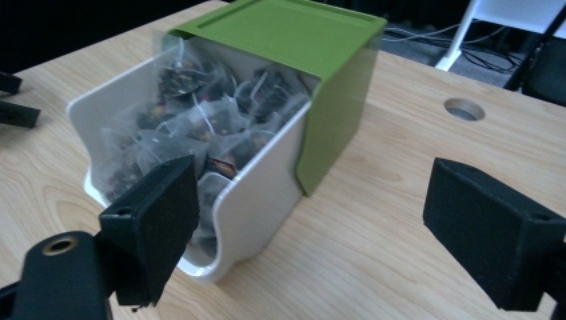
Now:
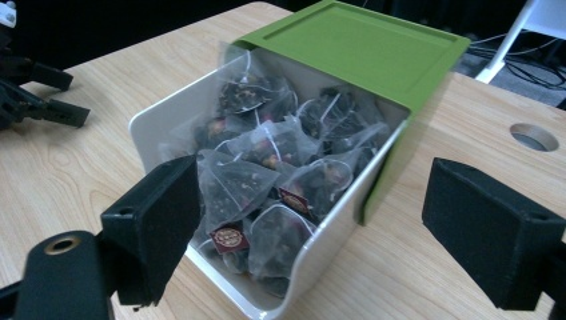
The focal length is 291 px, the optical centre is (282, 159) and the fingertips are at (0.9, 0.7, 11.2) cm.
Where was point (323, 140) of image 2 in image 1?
[254, 115]
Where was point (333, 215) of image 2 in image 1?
[248, 170]
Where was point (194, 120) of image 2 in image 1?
[135, 106]
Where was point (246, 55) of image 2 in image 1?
[179, 42]
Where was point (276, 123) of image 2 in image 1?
[211, 102]
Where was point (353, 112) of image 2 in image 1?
[278, 87]
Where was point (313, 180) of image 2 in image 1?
[240, 148]
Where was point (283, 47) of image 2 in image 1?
[216, 34]
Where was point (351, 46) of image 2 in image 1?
[280, 30]
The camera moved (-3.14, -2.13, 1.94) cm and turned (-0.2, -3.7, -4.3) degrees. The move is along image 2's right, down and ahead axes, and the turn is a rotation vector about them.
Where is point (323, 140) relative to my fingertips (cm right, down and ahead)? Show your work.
In image 1: (254, 115)
Lens distortion: small
With the camera's turn undone = (254, 115) rotated by (0.2, 3.7, 4.3) degrees = (276, 113)
Shift in x = 276 - 323 = -47 px
Pixels from centre = 276 - 282 = -6 px
Depth = (focal length * move right - pixels from centre * move ahead) / shift = (291 * (-3.14) - (-6) * 1.94) / (-47) = (-913.74 - (-11.64)) / (-47) = -902.1 / (-47) = 19.2 cm
Right of the camera = (x - centre x) * depth / focal length = (323 - 282) * 19.2 / 291 = 2.7 cm
Down from the camera = (y - centre y) * depth / focal length = (140 - 159) * 19.2 / 291 = -1.3 cm
From the fingertips = (right, down, depth) - fingertips = (2.7, -1.3, 19.2) - (0.9, 0.7, 11.2) = (1.8, -2.0, 8.0) cm
Would closing now pinch that exact spot? no
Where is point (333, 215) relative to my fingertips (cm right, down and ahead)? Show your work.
In image 1: (248, 170)
Lens distortion: small
With the camera's turn undone = (248, 170) rotated by (0.2, 3.7, 4.3) degrees = (266, 167)
Shift in x = 266 - 333 = -67 px
Pixels from centre = 266 - 282 = -16 px
Depth = (focal length * move right - pixels from centre * move ahead) / shift = (291 * (-3.14) - (-16) * 1.94) / (-67) = (-913.74 - (-31.04)) / (-67) = -882.7 / (-67) = 13.2 cm
Right of the camera = (x - centre x) * depth / focal length = (333 - 282) * 13.2 / 291 = 2.3 cm
Down from the camera = (y - centre y) * depth / focal length = (215 - 159) * 13.2 / 291 = 2.5 cm
From the fingertips = (right, down, depth) - fingertips = (2.3, 2.5, 13.2) - (0.9, 0.7, 11.2) = (1.4, 1.8, 2.0) cm
Would closing now pinch that exact spot? no
